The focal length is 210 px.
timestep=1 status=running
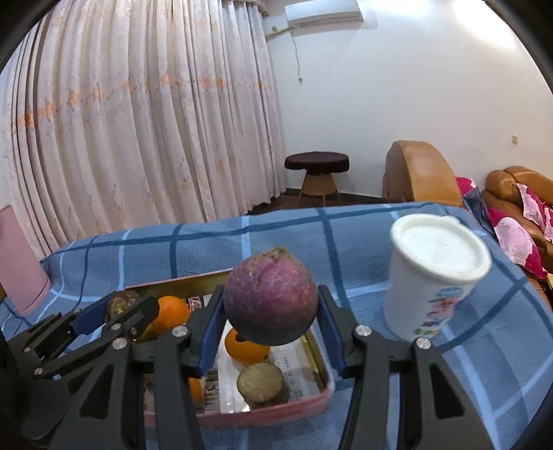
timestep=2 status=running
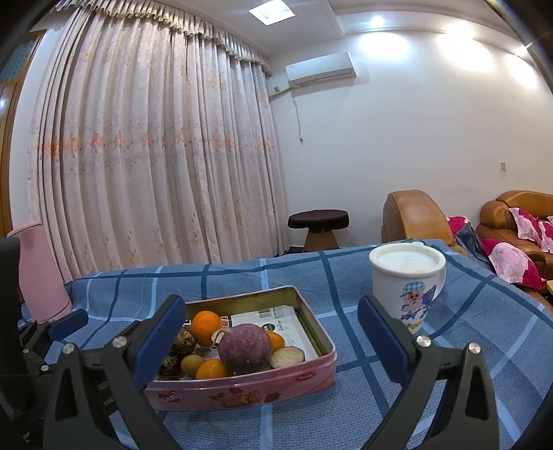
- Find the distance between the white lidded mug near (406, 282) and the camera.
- Roughly 7.1 inches
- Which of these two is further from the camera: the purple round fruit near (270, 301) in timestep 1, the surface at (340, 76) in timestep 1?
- The surface at (340, 76) in timestep 1
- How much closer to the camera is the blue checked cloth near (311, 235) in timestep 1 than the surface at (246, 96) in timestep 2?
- 65.5 inches
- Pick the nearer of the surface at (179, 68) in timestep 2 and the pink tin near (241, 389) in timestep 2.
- The pink tin near (241, 389) in timestep 2
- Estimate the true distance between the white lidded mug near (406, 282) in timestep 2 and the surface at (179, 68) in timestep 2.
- Roughly 71.8 inches
